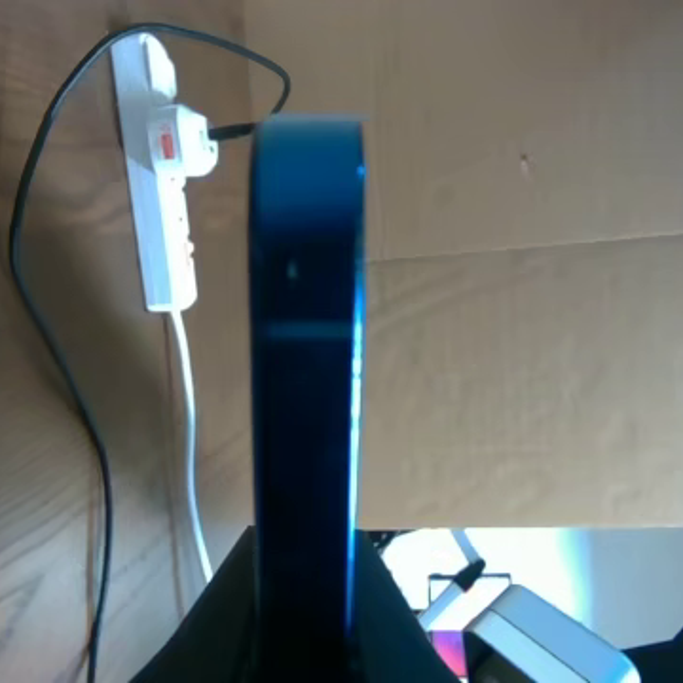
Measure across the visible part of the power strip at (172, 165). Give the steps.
Real size: about 20.1 cm
Endpoints: (154, 39), (192, 302)
Apparent size = sqrt((192 - 154)^2 + (302 - 39)^2) = 266 px
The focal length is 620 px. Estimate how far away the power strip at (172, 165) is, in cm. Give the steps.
Depth = focal length * real size / apparent size = 620 * 20.1 / 266 = 46.8 cm
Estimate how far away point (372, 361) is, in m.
0.92
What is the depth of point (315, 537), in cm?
6.4
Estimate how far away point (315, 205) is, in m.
0.06
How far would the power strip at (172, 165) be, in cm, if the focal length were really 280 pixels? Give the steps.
Depth = focal length * real size / apparent size = 280 * 20.1 / 266 = 21.2 cm
